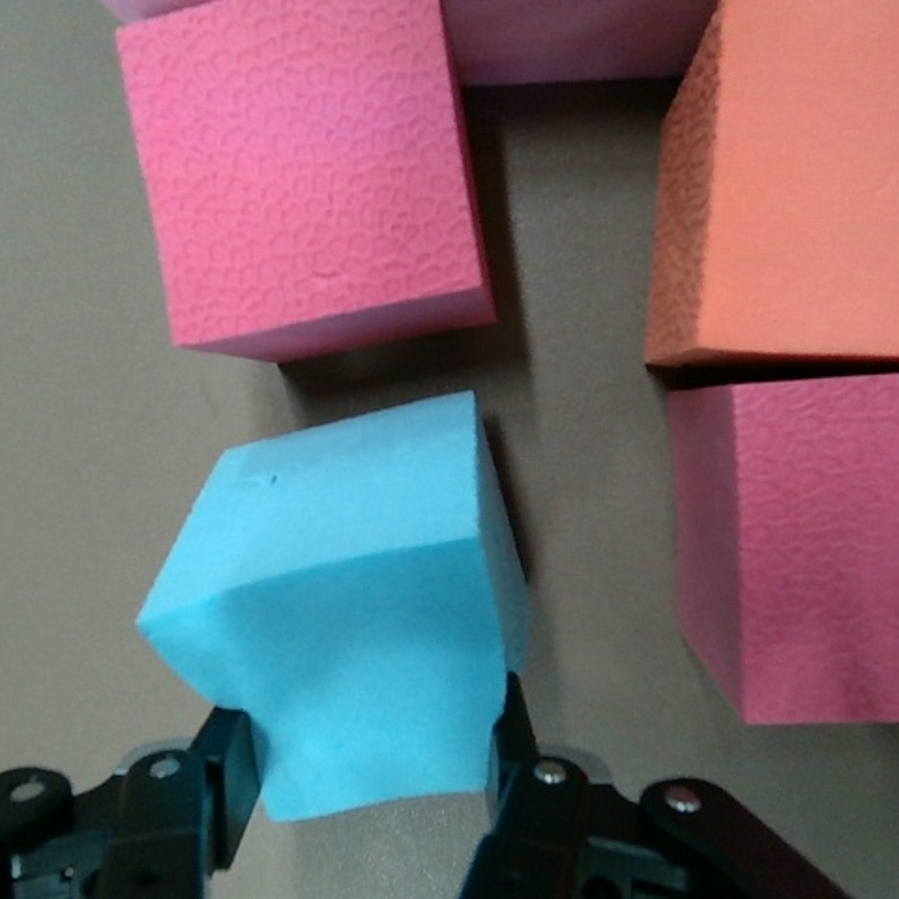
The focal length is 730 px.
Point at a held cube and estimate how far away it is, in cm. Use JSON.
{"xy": [351, 609], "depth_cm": 12.1}
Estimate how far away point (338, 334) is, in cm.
15.8
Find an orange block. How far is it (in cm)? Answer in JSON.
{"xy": [847, 178], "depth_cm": 11.9}
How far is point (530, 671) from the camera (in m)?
0.193
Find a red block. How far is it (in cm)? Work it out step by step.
Position in the image: (309, 171)
Endpoints: (149, 200), (465, 140)
Apparent size = √((465 - 149)² + (200 - 140)²) = 322 px
True size ≈ 5.9 cm
Depth = focal length × true size / apparent size = 730 × 5.9 / 322 = 13.4 cm
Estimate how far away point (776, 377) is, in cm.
14.9
